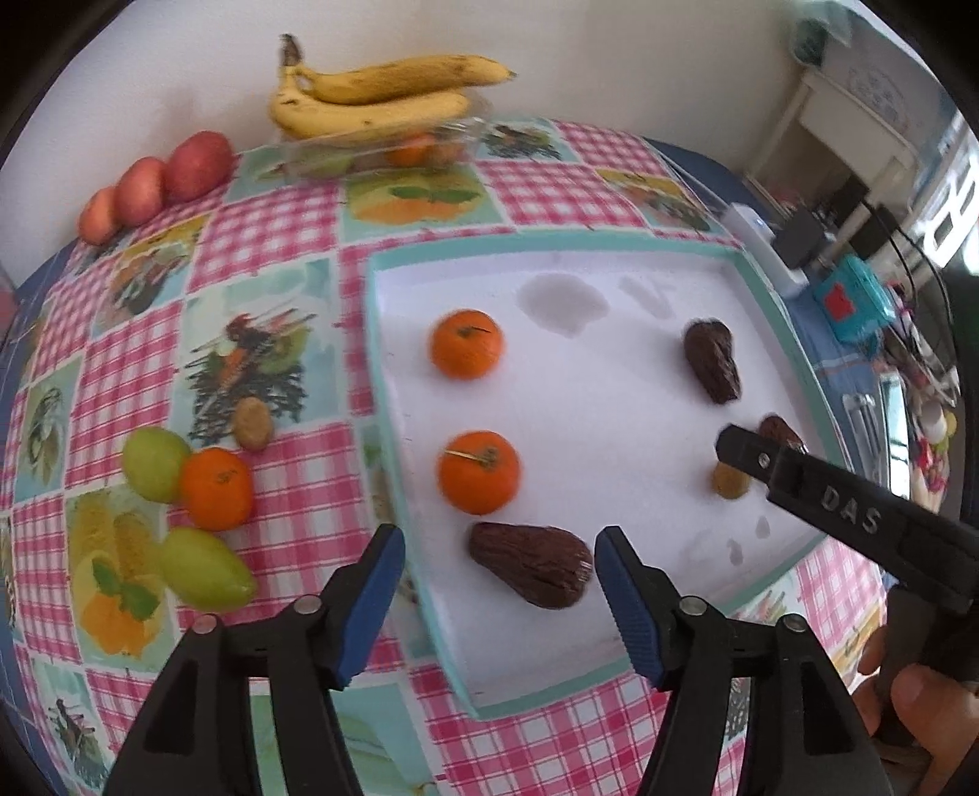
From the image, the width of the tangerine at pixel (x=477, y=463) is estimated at 35 mm.
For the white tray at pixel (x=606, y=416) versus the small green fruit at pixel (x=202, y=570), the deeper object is the white tray.
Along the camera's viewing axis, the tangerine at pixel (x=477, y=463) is 148 mm out.
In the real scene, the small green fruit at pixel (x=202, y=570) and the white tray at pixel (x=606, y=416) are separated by 215 mm, point to point.
